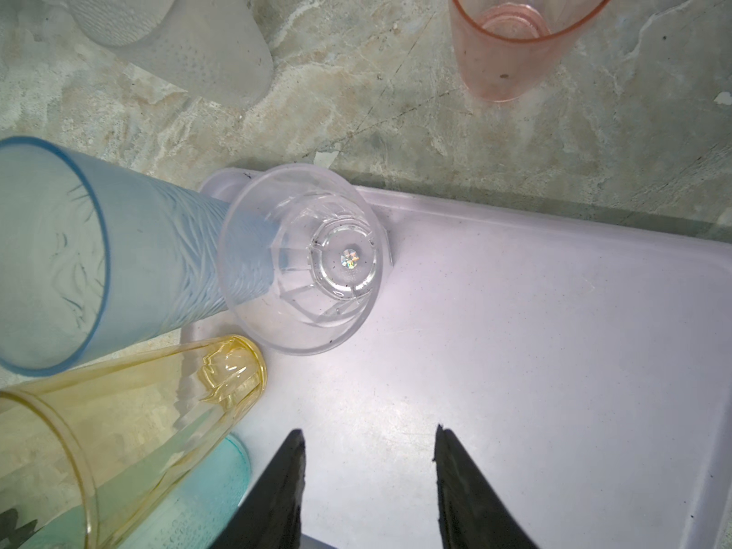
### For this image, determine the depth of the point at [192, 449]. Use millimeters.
167 mm

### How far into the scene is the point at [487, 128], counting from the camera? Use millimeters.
205 mm

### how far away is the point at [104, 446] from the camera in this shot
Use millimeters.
123 mm

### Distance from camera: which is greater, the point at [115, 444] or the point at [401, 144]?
The point at [401, 144]

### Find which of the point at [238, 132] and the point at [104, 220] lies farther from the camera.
The point at [238, 132]

